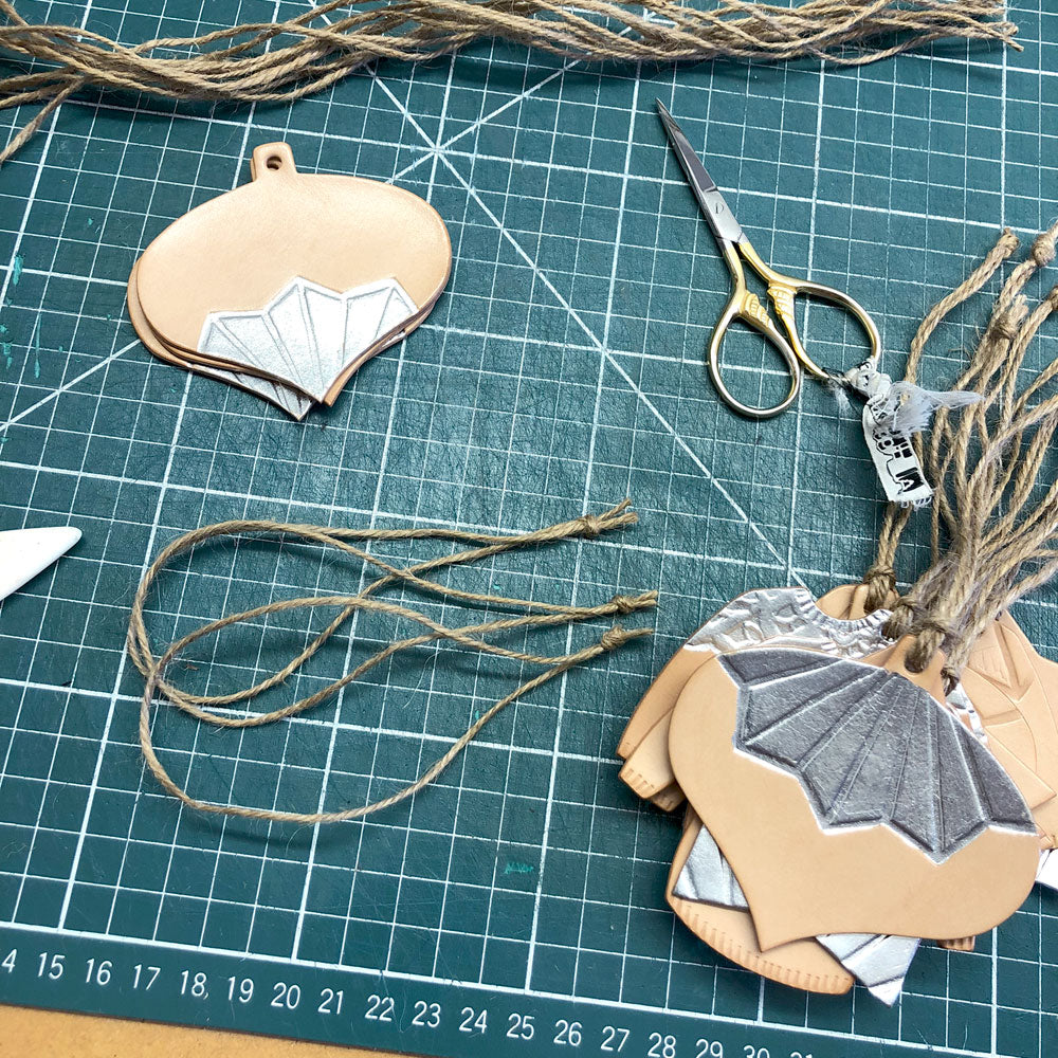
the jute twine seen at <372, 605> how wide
6.4cm

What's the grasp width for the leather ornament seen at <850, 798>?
8.6cm

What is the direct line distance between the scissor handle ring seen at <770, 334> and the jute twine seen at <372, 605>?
11.8cm

